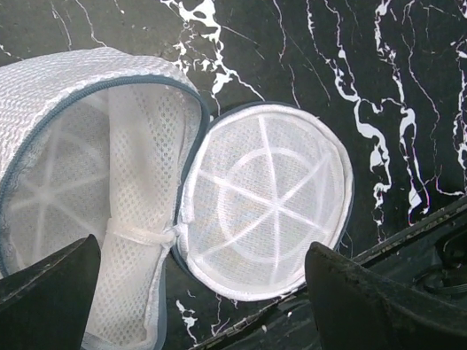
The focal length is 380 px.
By how much should the gripper move forward to bring its tips level with the laundry bag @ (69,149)?
Answer: 113 millimetres
Where does the laundry bag sit laterally compared with the fingertips?
Answer: left by 92 millimetres
